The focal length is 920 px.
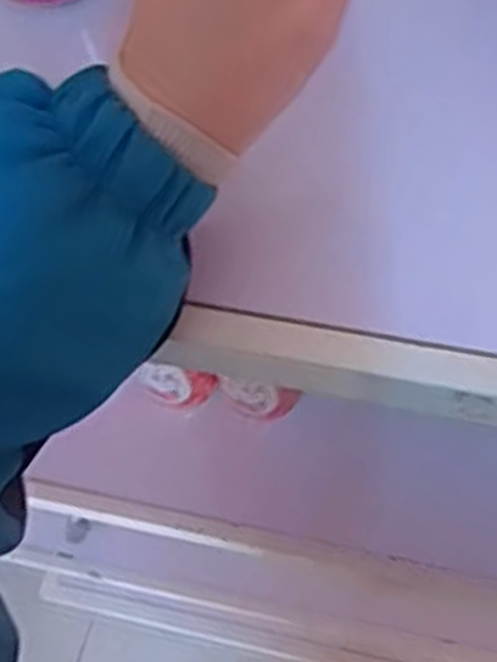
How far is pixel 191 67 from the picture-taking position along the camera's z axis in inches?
10.88

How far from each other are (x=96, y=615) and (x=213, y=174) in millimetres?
1216

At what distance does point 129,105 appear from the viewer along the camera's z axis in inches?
11.50

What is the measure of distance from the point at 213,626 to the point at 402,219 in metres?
1.041

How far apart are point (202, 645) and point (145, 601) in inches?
4.19

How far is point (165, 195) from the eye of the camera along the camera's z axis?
0.296 m

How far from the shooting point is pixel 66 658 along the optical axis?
1.405 metres

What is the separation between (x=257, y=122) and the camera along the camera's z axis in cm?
30.0

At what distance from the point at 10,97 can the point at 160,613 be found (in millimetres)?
1200

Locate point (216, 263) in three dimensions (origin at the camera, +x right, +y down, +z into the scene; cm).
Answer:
(-1.5, -3.2, 43.8)

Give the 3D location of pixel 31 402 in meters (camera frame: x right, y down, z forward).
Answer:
(-0.072, 0.024, 0.317)

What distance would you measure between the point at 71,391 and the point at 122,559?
32.68 inches

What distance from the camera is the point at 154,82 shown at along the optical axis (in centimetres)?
28.6

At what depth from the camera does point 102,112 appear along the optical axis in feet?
0.962

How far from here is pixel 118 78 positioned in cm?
30.0

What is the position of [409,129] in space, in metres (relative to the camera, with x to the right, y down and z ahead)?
(0.083, -0.104, 0.465)

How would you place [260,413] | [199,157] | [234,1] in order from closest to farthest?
[234,1]
[199,157]
[260,413]

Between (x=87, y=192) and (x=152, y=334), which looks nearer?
(x=87, y=192)

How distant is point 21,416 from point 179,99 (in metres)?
0.119

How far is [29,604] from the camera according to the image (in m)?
1.393

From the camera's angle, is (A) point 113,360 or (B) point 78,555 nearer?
(A) point 113,360

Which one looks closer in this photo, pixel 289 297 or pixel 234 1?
pixel 234 1

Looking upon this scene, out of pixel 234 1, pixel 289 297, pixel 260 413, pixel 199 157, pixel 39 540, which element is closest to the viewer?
pixel 234 1
